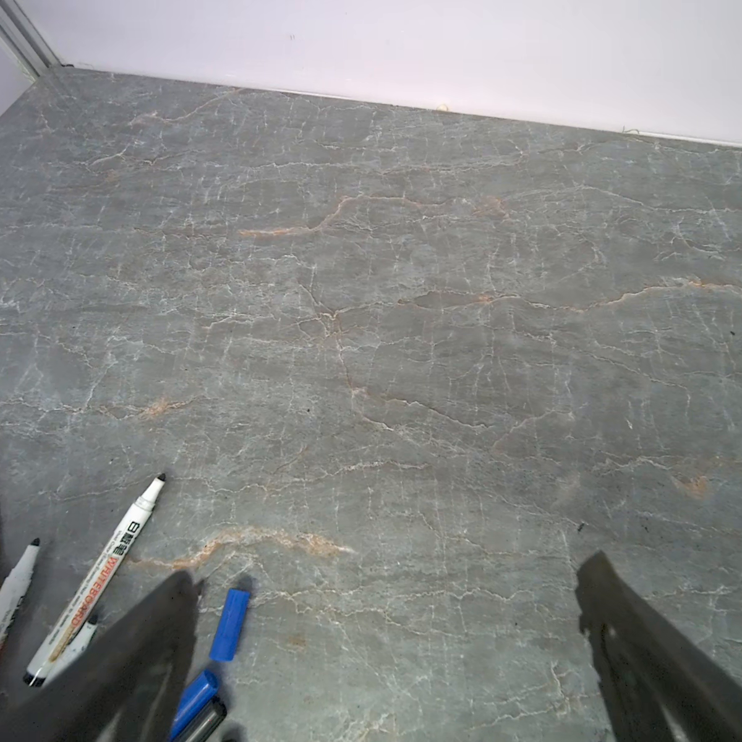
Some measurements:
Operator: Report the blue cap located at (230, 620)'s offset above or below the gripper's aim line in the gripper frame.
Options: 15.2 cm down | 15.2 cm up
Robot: 15.2 cm down
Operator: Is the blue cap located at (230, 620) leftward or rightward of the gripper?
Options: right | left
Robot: left
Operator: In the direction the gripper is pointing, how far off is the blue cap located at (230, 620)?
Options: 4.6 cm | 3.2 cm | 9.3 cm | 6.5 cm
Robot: 9.3 cm
